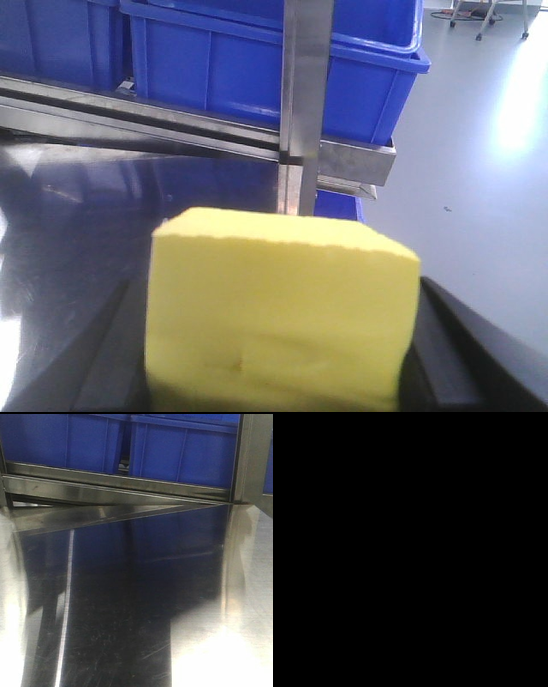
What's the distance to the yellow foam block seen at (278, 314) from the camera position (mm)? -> 80 mm or so.
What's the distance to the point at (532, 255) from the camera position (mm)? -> 1828 mm or so.
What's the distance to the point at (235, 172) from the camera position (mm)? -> 636 mm or so.
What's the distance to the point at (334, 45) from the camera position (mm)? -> 635 mm or so.
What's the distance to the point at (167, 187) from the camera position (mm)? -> 589 mm or so.
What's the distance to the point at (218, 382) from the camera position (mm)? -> 84 mm or so.
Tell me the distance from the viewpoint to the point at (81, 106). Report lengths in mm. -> About 690 mm.
